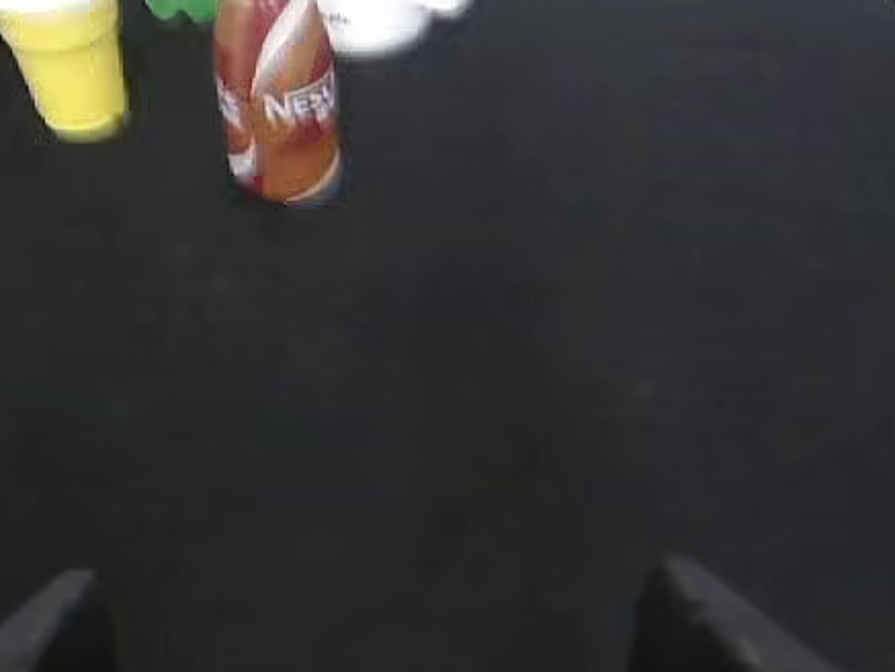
If you ran np.fliplr on the photo, which side would the coffee at x=275, y=103 appear on, left or right?
Right

If the image were flipped vertically, which would be further left, the yellow cup at x=66, y=52 or the coffee at x=275, y=103?
The yellow cup

